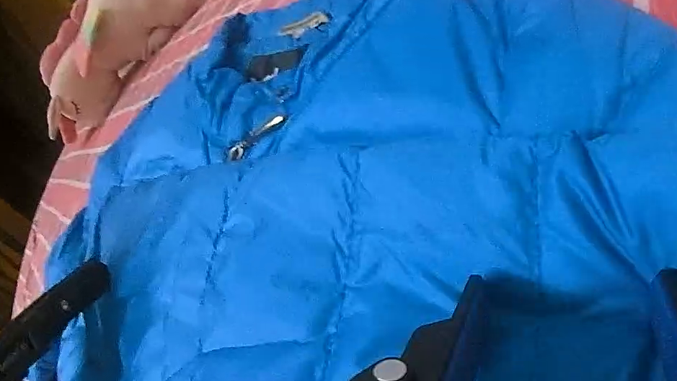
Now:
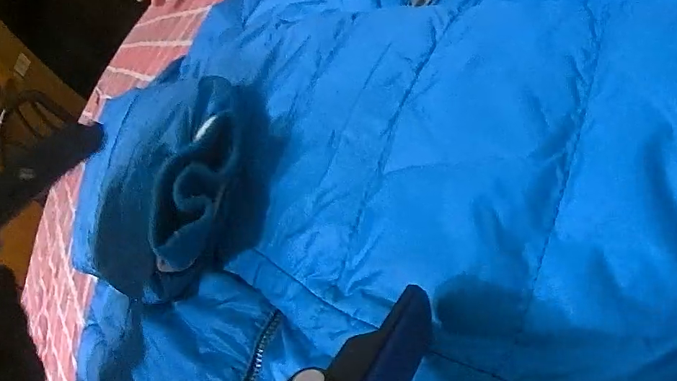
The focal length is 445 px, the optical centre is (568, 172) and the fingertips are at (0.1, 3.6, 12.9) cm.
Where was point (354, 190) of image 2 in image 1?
[184, 368]
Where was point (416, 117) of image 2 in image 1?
[217, 295]
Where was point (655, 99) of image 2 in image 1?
[406, 272]
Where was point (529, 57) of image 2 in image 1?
[297, 224]
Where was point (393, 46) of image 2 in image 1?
[198, 215]
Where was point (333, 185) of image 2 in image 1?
[170, 362]
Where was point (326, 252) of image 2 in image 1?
out of view
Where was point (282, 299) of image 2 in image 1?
out of view
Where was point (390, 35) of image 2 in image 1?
[196, 202]
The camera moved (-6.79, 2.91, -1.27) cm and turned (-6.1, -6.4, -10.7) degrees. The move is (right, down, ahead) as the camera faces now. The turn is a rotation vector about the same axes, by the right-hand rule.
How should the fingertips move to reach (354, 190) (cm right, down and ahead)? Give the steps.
In image 1: (184, 368)
Lens distortion: too large to triangulate
Estimated depth ≈ 14.8 cm
Right of the camera ≈ -7.8 cm
Down from the camera ≈ 0.7 cm
Offset = (right, down, depth) - fingertips = (-7.8, 0.7, 14.8) - (0.1, 3.6, 12.9) = (-7.9, -2.9, 1.9) cm
Between the fingers? no
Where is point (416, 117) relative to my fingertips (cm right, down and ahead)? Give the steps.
In image 1: (217, 295)
Lens distortion: too large to triangulate
Estimated depth ≈ 15.7 cm
Right of the camera ≈ -5.6 cm
Down from the camera ≈ -2.1 cm
Offset = (right, down, depth) - fingertips = (-5.6, -2.1, 15.7) - (0.1, 3.6, 12.9) = (-5.7, -5.7, 2.8) cm
Between the fingers? no
